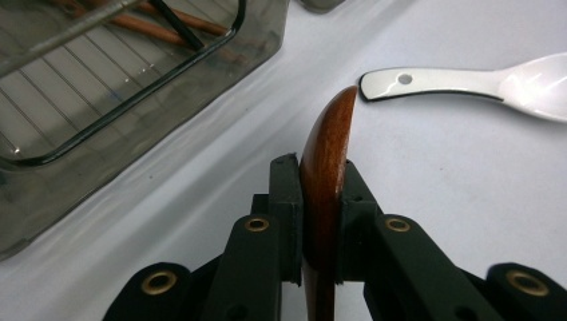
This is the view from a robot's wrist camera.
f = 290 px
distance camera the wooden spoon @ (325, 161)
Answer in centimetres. about 8 cm
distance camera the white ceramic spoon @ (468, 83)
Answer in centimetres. about 14 cm
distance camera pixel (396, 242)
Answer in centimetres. about 6 cm
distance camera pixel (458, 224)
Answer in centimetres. about 12 cm
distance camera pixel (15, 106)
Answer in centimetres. about 12 cm
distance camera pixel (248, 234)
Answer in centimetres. about 7 cm
